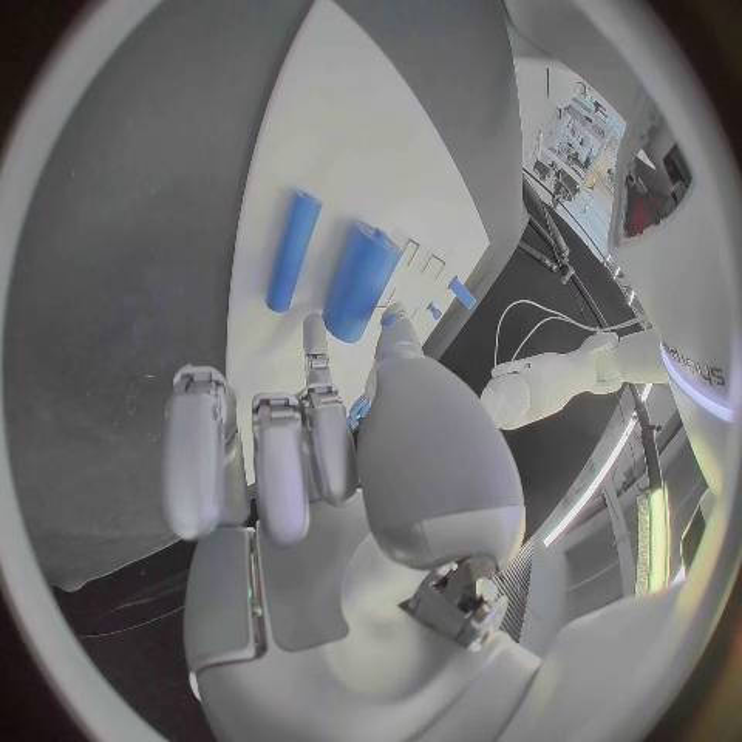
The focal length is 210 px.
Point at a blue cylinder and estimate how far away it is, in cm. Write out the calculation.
Position in the image: (305, 209)
Edges: (276, 311), (309, 193)
Span in pixels = sqrt((309 - 276)^2 + (311 - 193)^2) = 123 px
Physical span ≈ 5.1 cm
Distance from the camera = focal length * physical span / span in pixels = 210 * 5.1 / 123 = 8.7 cm
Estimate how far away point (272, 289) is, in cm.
9.9
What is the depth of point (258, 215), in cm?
7.9
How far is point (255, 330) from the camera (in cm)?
12.1
